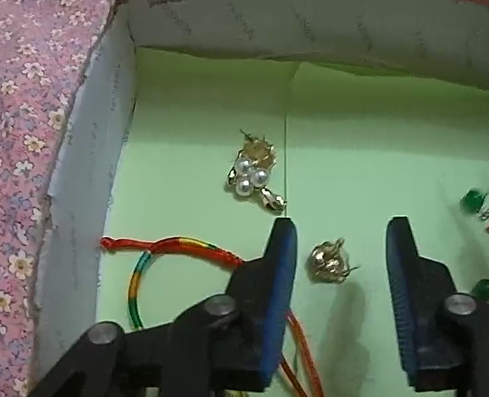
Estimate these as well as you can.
What's the distance to the open box at (192, 16) from the camera position (centimetres)? No need to be exact. Don't use digits.
Fourteen centimetres.
I'd like the distance from the camera to the surface at (138, 179). In centimetres, please. No need to be exact. Don't use digits.
Sixteen centimetres.
Which is farther out, the surface at (427, 164) or the surface at (30, 27)?
The surface at (30, 27).
Camera-to-surface at (19, 16) range (centimetres)? No need to be exact. Don't use digits.
Twenty centimetres.
Where along the depth axis is the surface at (191, 269), counting from the camera (centimetres)? No need to be exact. Don't use digits.
Fourteen centimetres.
